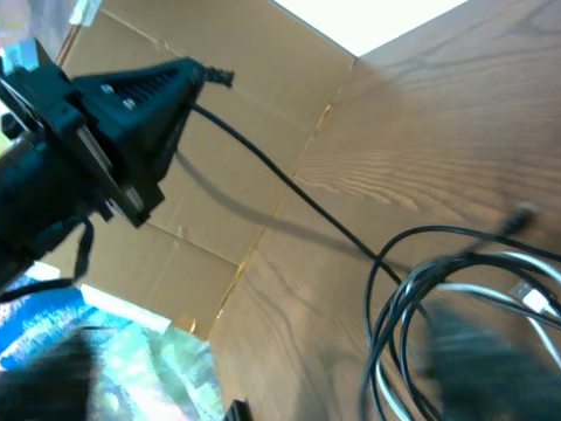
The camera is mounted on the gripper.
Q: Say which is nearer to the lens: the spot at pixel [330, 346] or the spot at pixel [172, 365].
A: the spot at pixel [330, 346]
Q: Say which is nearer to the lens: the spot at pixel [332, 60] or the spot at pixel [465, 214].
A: the spot at pixel [465, 214]
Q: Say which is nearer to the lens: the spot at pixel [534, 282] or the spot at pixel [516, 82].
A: the spot at pixel [534, 282]
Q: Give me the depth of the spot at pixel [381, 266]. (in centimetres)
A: 48.3 cm
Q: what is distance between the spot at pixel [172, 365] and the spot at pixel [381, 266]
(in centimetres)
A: 70.4 cm
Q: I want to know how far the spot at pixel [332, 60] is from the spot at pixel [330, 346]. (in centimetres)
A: 70.0 cm
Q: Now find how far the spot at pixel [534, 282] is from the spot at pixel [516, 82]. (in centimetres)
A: 23.9 cm
